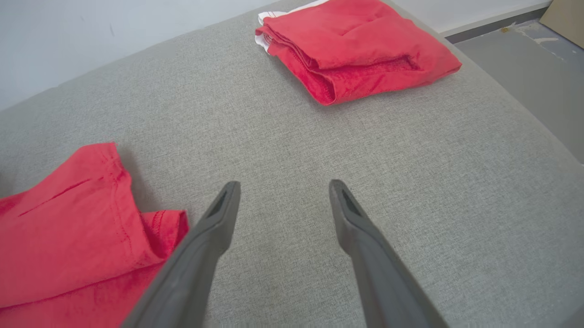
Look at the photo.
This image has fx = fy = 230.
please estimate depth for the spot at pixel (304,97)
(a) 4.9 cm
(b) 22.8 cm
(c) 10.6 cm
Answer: b
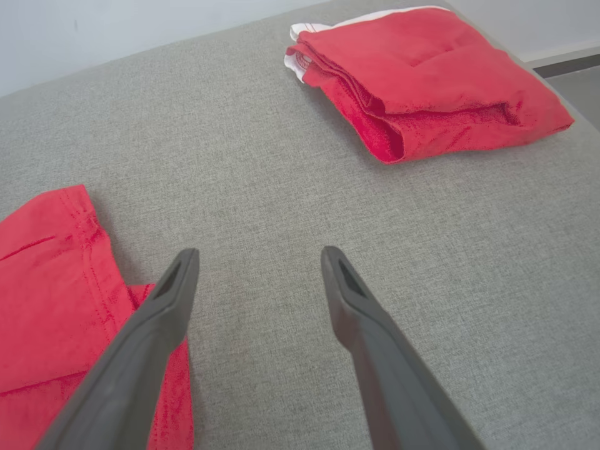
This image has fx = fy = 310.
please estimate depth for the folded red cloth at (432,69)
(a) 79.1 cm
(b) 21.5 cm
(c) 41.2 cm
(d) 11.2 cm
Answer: b
